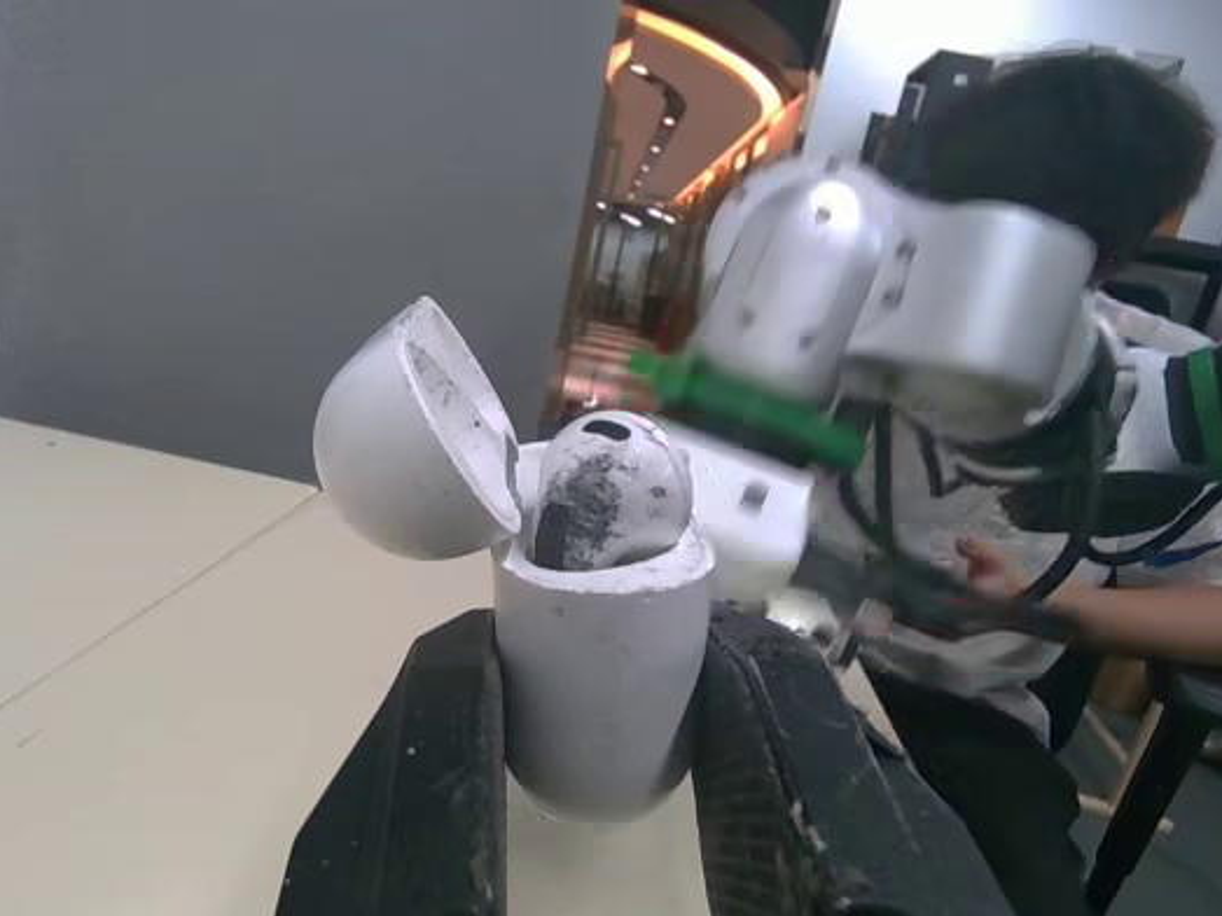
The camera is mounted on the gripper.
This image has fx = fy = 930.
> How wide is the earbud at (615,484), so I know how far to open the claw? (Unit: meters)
0.014 m
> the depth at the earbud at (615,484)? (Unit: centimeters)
8.0 cm
